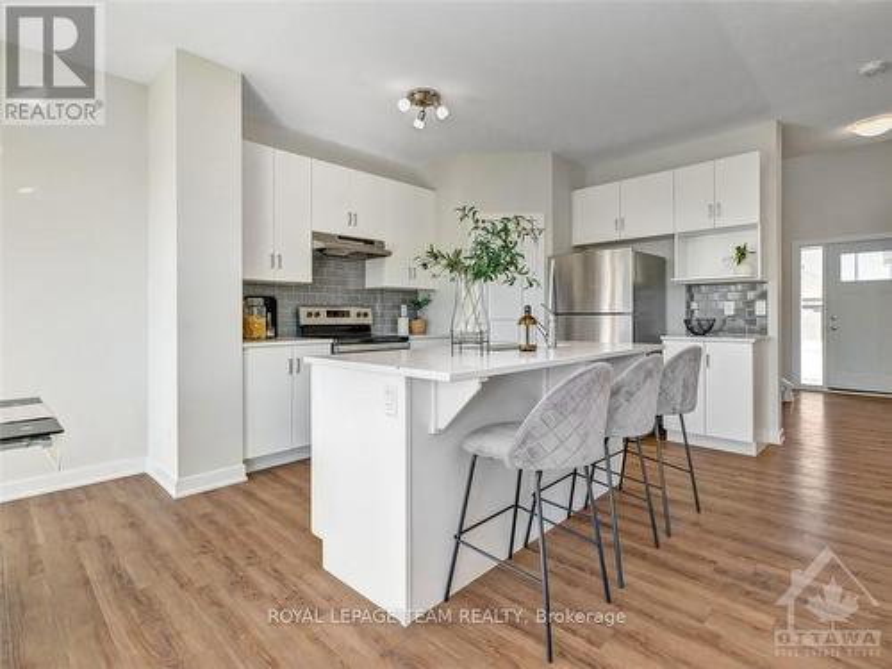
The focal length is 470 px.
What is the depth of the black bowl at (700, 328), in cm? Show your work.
Edges: (683, 322), (715, 323)
True size ≈ 29.0 cm
Size in the image = sqrt((715 - 683)^2 + (323 - 322)^2) = 32 px
Distance = focal length * true size / size in the image = 470 * 29.0 / 32 = 425.9 cm
